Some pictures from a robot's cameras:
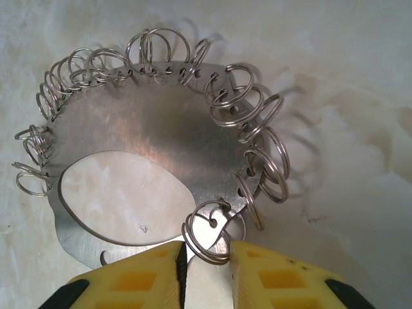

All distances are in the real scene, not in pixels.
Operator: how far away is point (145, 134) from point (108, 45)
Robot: 7.2 cm
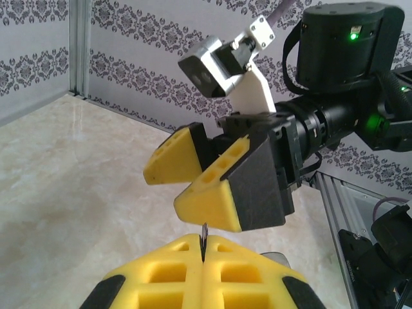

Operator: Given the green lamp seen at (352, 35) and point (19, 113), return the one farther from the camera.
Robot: Point (19, 113)
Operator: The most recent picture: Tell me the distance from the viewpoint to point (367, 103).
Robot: 21.9 cm
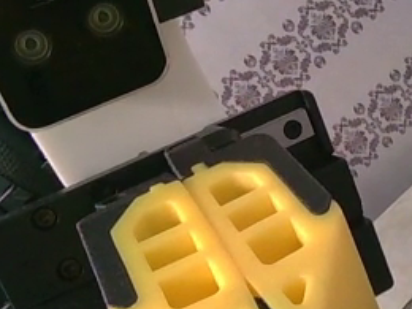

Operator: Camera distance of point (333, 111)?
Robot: 74.5 cm
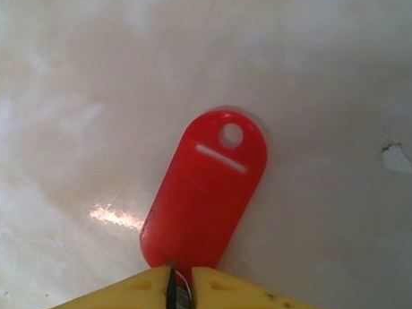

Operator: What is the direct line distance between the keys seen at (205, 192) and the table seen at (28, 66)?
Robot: 6.3 cm
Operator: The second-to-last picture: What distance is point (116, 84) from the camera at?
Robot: 16.8 cm
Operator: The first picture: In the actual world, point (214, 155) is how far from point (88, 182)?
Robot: 9.2 cm
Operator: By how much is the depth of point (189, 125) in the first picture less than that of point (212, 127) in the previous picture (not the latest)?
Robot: 5.2 cm
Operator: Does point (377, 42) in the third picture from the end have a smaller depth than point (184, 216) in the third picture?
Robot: No
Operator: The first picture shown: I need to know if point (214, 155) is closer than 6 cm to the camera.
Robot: No
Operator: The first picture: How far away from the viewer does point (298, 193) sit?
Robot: 9.4 cm
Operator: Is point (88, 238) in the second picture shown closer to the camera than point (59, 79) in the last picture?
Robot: No
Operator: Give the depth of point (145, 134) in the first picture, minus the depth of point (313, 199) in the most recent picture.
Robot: 5.1 cm
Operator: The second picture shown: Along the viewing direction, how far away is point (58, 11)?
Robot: 57.9 cm
